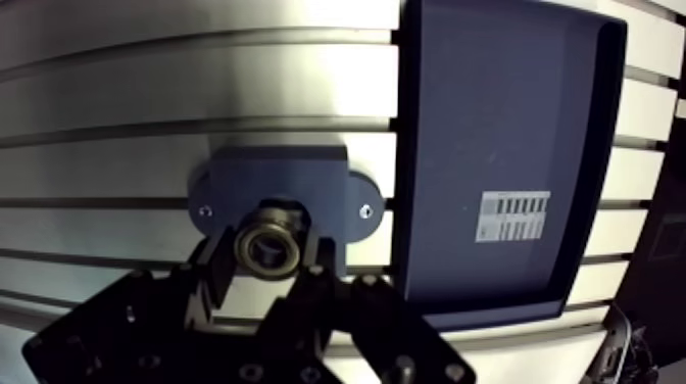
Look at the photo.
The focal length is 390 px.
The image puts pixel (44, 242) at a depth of 248 millimetres.
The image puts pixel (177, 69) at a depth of 200 millimetres.
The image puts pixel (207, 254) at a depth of 146 millimetres.
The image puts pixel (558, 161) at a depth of 221 millimetres.
